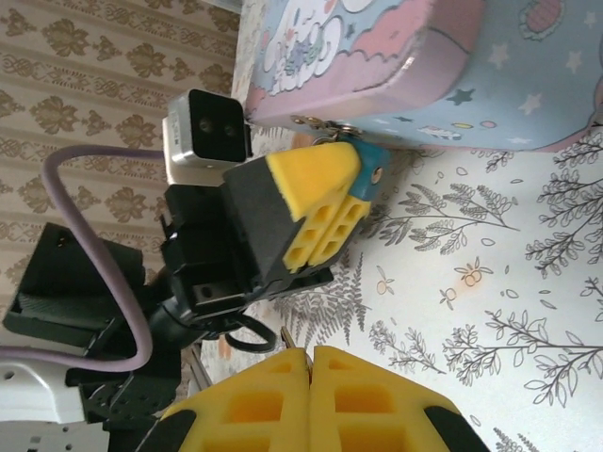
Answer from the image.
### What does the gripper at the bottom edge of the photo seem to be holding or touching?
a thin metal object

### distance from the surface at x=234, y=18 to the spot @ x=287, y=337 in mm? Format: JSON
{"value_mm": 722}

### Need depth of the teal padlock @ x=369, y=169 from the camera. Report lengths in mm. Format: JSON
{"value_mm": 160}

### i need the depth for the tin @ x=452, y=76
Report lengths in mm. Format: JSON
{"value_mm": 90}

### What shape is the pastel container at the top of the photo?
It is a rectangular box with rounded corners.

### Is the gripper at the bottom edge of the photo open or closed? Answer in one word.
Closed

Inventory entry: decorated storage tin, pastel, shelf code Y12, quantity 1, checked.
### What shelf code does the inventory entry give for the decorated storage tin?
Y12

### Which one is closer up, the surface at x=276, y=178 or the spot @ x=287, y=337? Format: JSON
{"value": "surface at x=276, y=178"}

